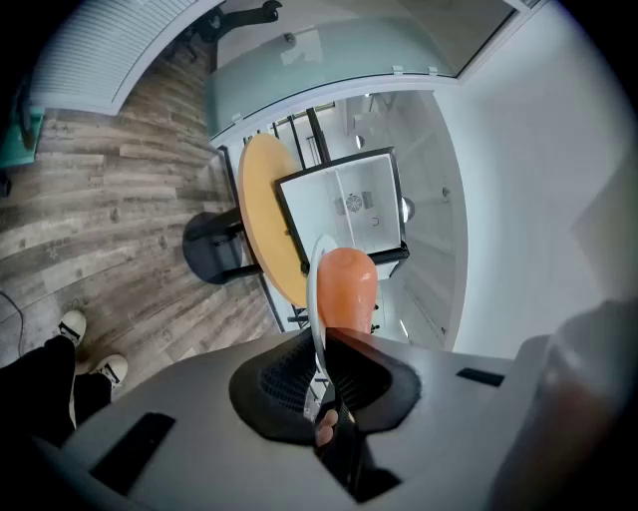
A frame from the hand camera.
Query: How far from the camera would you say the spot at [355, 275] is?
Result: approx. 4.3 inches
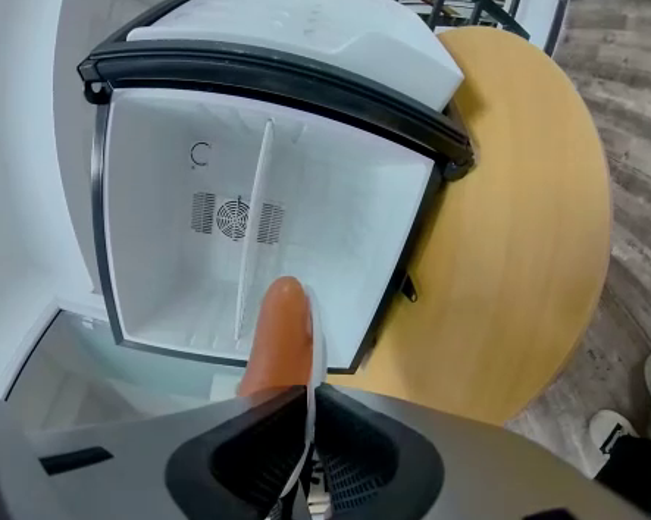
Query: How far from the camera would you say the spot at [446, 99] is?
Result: approx. 8.3 inches
